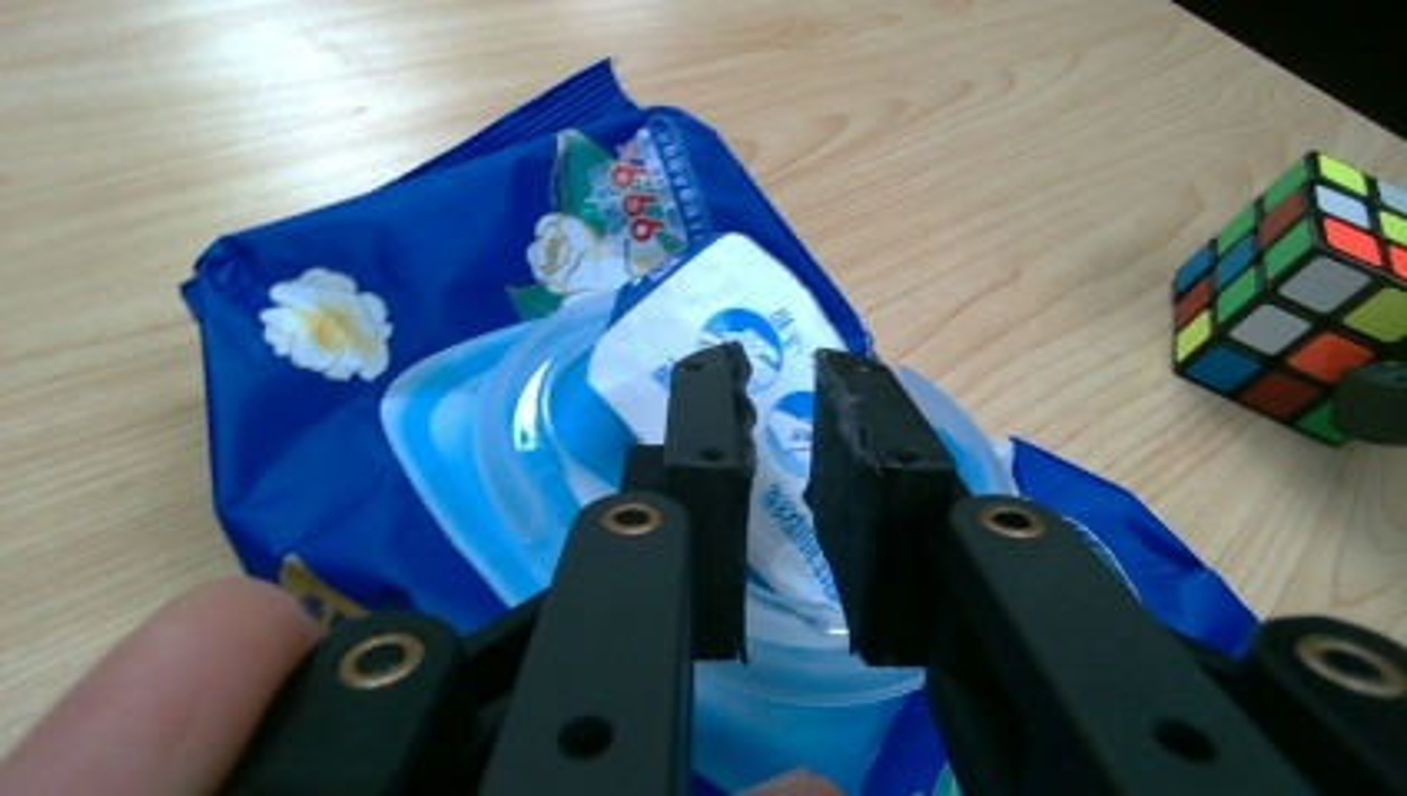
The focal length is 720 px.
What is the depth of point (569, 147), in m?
0.157
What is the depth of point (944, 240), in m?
0.253
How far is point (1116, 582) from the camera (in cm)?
6.3
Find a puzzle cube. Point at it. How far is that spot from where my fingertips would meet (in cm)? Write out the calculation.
Where the fingertips would meet: pixel (766, 410), depth ≈ 11.2 cm
Puzzle cube: pixel (1285, 300), depth ≈ 20.4 cm
Ahead = object depth - fingertip depth = 20.4 - 11.2 = 9.2 cm
Right of the fingertips ≈ 15.7 cm
Down from the fingertips ≈ -3.0 cm
Straight-line distance = sqrt(ahead^2 + right^2 + down^2) = sqrt(9.2^2 + 15.7^2 + (-3.0)^2) = 18.4 cm
